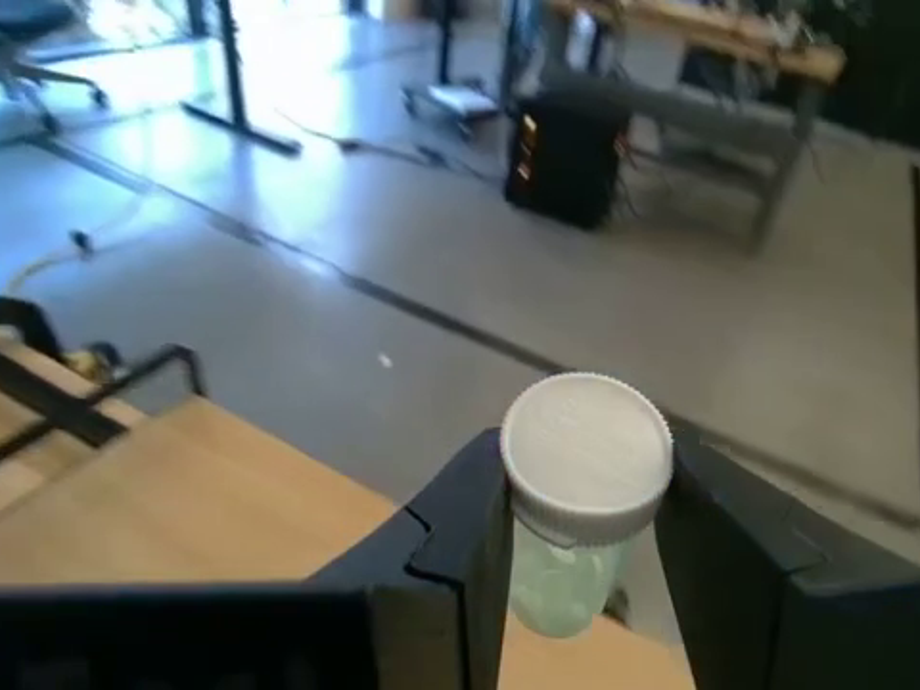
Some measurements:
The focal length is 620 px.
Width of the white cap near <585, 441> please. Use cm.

It's about 2.5 cm across.

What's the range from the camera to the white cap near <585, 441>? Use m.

The camera is 0.093 m from the white cap near <585, 441>.

